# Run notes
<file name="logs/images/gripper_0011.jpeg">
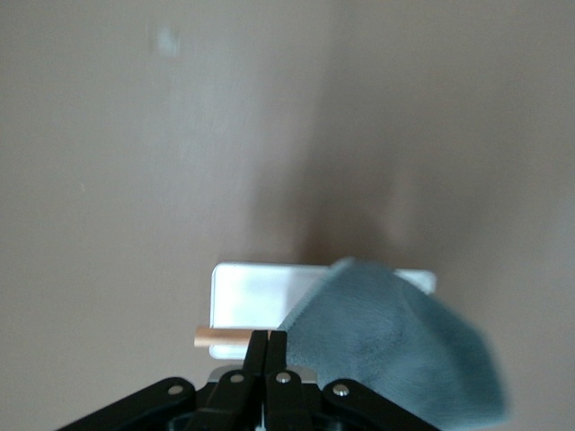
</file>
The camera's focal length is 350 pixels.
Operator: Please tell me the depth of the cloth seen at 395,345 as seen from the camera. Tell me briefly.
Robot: I'd estimate 8.9 inches.
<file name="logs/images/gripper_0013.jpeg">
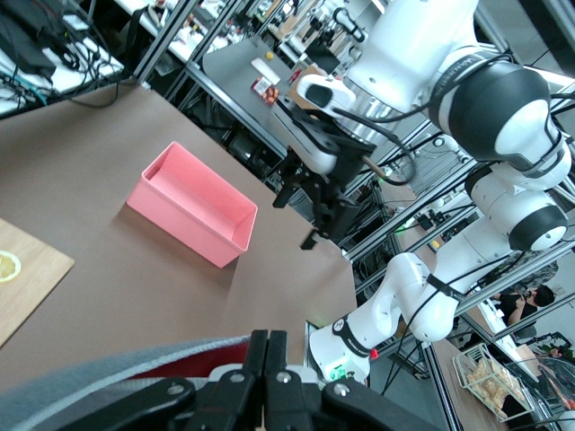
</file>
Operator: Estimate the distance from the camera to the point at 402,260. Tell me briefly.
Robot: 37.0 inches.
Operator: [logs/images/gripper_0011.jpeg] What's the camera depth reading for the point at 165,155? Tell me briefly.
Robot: It's about 13.4 inches away.
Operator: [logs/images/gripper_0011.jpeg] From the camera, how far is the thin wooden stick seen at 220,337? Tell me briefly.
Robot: Depth: 10.4 inches.
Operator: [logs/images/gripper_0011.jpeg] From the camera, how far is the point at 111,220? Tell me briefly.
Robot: Around 13.7 inches.
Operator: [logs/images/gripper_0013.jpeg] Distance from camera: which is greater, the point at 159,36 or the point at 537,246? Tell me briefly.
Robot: Probably the point at 159,36.
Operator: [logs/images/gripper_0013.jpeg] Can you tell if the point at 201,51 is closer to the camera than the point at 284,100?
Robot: No
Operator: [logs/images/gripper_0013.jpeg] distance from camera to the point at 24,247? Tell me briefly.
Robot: That's 24.6 inches.
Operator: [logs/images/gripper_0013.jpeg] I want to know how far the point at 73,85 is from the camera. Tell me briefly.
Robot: 41.4 inches, roughly.
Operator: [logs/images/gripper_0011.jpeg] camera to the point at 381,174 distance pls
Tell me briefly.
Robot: It's roughly 14.2 inches from the lens.
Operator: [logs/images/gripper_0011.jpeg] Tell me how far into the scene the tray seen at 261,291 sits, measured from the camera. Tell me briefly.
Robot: Roughly 14.4 inches.
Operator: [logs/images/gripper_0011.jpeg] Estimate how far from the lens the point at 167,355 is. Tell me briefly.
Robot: Looks like 14.8 inches.
